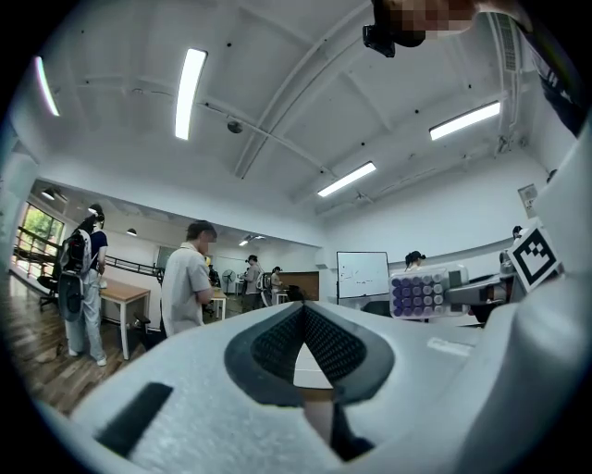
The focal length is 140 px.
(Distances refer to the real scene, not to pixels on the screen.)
[INFO] measured distance the spot at 254,191 to the spot at 222,117: 5.6ft
[INFO] distance from camera to the spot at 326,294: 12.3ft
[INFO] farthest of the spot at 222,117 and the spot at 327,251: The spot at 327,251
